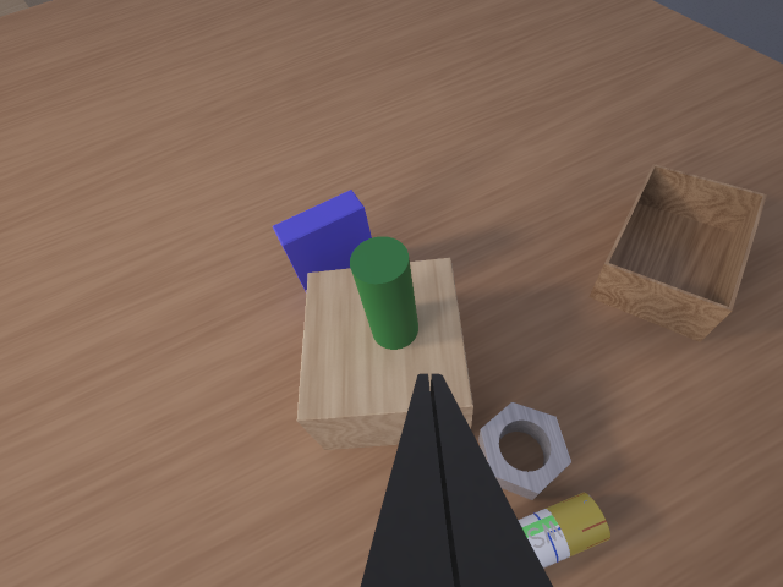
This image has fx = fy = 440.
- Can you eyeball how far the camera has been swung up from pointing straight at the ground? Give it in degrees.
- 34°
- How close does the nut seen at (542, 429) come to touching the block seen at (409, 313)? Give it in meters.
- 0.005 m
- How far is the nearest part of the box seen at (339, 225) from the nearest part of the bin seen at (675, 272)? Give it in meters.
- 0.137 m
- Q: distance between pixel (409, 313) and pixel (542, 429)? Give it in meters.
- 0.093 m
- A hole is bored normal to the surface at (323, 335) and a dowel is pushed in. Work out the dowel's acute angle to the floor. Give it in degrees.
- 90°
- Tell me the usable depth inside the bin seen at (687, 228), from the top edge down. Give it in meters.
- 0.033 m
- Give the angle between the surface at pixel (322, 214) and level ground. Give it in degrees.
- 0°
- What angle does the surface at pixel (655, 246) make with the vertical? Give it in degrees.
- 90°
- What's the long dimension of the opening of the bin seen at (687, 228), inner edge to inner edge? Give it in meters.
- 0.089 m
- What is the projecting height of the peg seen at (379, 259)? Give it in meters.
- 0.057 m
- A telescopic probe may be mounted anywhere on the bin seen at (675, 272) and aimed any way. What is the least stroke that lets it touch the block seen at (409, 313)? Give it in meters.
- 0.087 m
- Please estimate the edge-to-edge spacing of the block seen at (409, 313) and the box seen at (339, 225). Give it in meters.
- 0.014 m
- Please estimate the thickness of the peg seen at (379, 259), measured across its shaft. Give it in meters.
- 0.024 m
